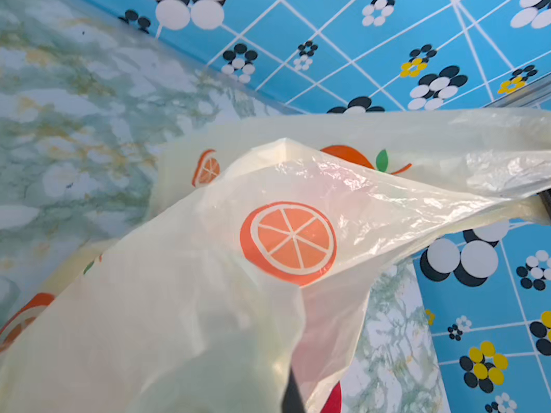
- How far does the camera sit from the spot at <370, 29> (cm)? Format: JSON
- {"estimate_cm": 60.6}
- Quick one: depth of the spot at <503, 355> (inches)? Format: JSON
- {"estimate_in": 31.0}
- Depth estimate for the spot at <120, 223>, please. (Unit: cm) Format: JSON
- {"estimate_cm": 41.9}
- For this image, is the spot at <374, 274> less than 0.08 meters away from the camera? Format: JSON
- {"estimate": false}
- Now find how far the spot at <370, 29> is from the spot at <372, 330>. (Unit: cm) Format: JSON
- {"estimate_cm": 52.1}
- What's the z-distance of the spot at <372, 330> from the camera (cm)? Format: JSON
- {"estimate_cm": 70.0}
